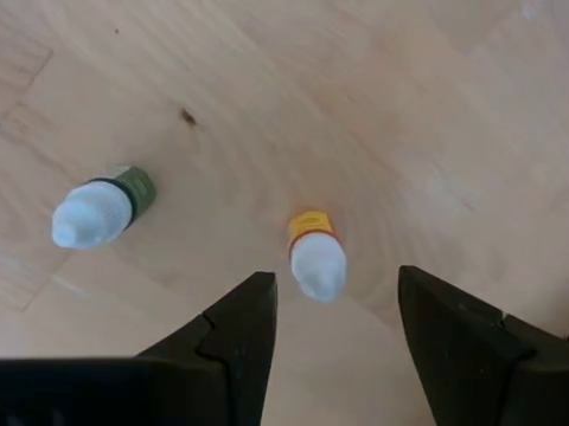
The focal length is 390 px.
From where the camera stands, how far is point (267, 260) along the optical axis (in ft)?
0.499

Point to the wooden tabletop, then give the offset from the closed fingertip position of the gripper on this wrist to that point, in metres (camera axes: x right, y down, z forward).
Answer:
(419, 107), offset (0.033, -0.057, 0.027)

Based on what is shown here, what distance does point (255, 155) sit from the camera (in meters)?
0.139

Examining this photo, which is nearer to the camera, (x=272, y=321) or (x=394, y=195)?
(x=272, y=321)

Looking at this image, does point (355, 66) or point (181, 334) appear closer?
point (181, 334)

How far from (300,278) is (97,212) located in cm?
5.9

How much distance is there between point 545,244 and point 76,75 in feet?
0.622

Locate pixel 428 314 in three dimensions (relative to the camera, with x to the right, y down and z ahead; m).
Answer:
(0.032, 0.023, 0.084)

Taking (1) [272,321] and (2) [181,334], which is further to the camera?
(1) [272,321]

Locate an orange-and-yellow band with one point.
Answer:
[309, 224]

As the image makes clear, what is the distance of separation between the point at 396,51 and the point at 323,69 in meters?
0.026

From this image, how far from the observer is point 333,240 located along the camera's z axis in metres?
0.120

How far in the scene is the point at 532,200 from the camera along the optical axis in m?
0.148

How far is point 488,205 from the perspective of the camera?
14.8cm

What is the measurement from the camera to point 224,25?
126mm

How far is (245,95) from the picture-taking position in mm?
133

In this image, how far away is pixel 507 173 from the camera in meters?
0.144

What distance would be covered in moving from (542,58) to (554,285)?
0.313 ft

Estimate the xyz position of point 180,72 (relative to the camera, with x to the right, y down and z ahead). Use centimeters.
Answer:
(-3.5, -4.7, 13.0)

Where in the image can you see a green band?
(135, 189)
